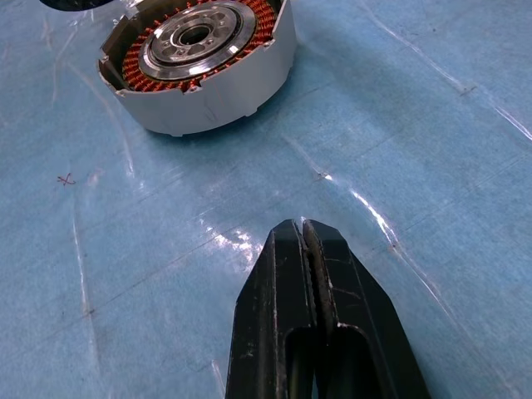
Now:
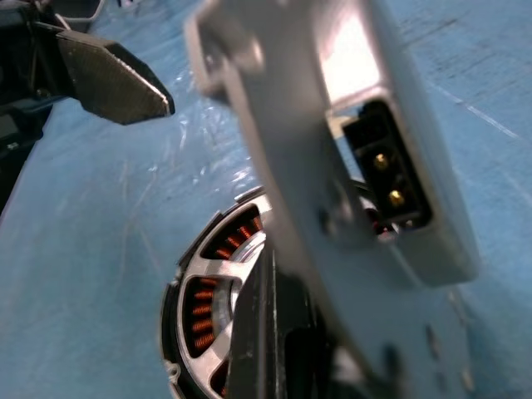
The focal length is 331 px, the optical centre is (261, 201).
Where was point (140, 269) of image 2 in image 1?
[77, 90]
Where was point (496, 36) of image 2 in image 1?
out of view
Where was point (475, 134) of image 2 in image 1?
out of view
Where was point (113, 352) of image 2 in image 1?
[62, 138]
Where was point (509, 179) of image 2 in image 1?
out of view
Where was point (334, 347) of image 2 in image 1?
on the gripper
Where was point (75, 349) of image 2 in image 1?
[28, 146]
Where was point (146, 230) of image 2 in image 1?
[78, 67]
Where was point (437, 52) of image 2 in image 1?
out of view
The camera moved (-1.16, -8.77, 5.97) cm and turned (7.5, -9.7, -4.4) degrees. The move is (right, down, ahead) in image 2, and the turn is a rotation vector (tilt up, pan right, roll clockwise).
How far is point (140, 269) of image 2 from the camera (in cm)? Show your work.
In image 1: (77, 90)
Lens distortion: small
With the camera's turn undone = (77, 90) rotated by (-7.5, 9.7, 4.4) degrees = (156, 132)
Shift in y = 132 - 269 = -137 px
Pixels from centre = 132 - 201 = -69 px
Depth = (focal length × move down - pixels from centre × move ahead) / shift = (331 × (-8.77) - (-69) × 5.97) / (-137) = (-2902.87 - (-411.93)) / (-137) = -2490.94 / (-137) = 18.2 cm
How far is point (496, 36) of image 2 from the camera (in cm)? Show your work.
In image 1: out of view, so can't triangulate
Depth ≈ 19.7 cm
